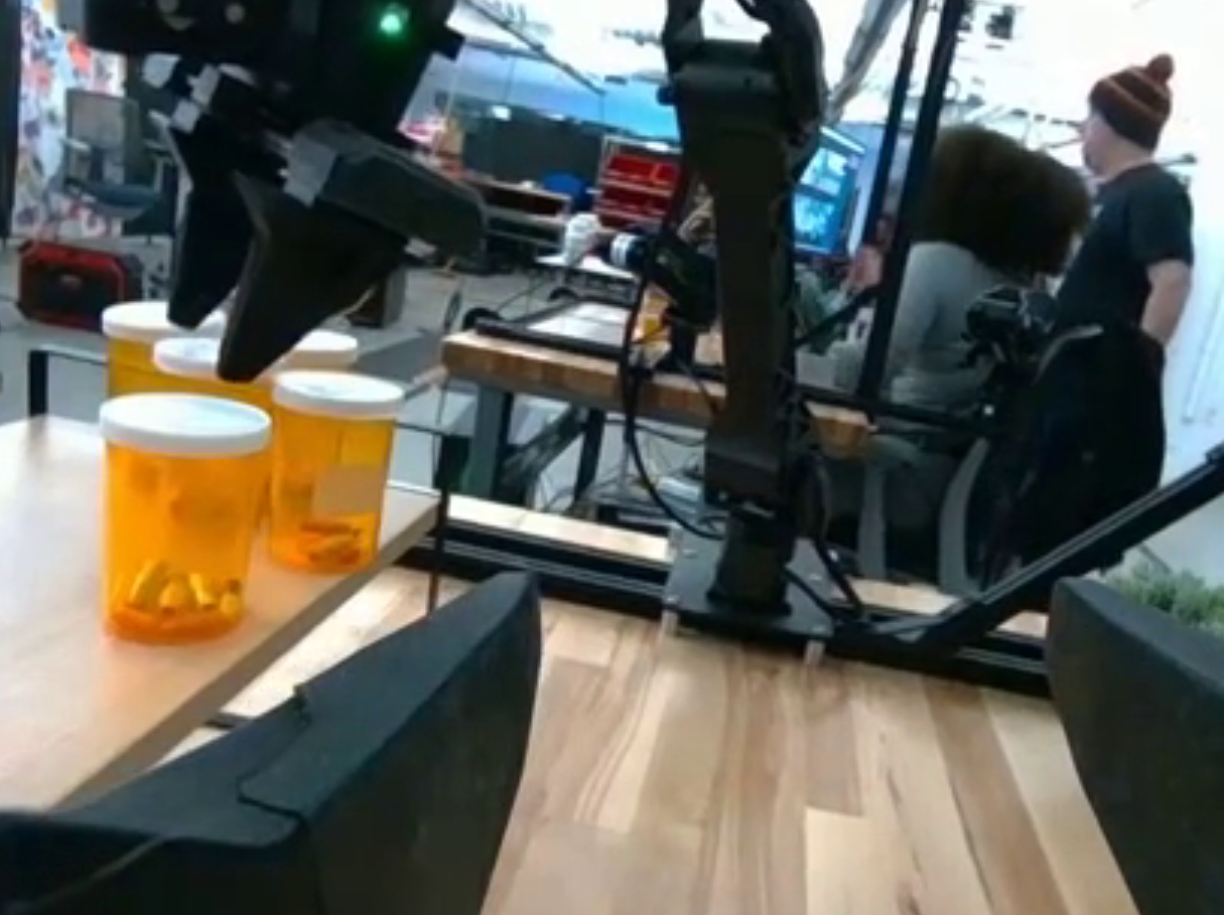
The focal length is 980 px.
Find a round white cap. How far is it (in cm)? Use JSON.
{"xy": [346, 397], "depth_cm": 33.9}
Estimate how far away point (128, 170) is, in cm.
440.5
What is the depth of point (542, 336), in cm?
175.3
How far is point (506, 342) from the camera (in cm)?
170.8
